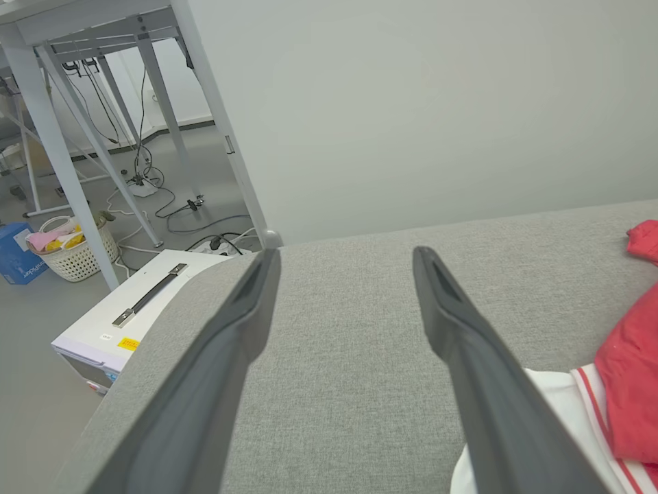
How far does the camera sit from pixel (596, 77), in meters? 0.472 meters
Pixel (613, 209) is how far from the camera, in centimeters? 38.4 centimeters
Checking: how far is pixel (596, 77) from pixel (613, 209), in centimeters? 23.5 centimeters
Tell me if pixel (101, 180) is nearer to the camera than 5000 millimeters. Yes
